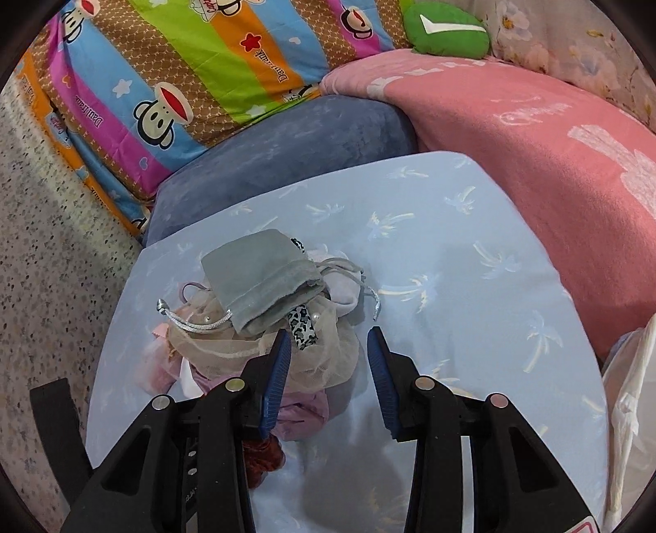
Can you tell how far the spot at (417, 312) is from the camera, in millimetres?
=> 196
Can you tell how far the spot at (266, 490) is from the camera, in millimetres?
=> 140
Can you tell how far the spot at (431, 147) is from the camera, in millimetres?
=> 481
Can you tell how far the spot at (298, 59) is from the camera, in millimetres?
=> 612
